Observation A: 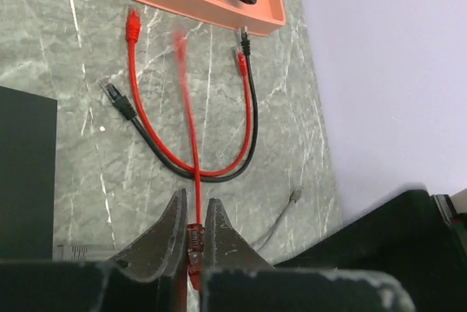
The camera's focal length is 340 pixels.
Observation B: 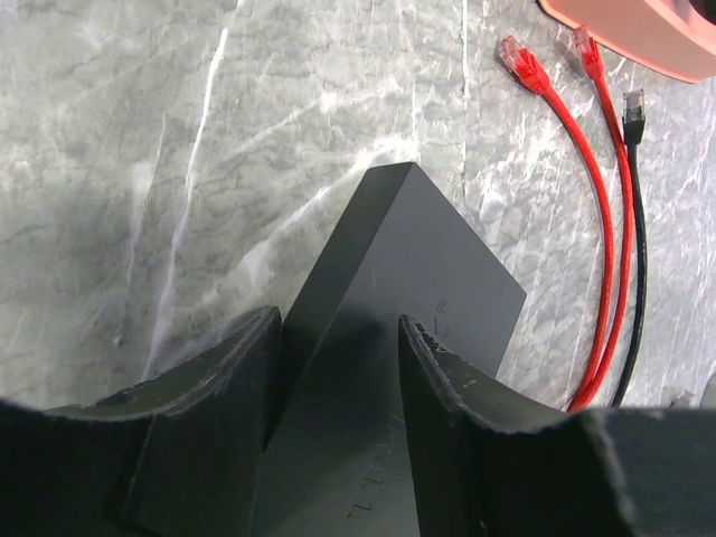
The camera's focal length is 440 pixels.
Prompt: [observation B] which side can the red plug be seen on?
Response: right

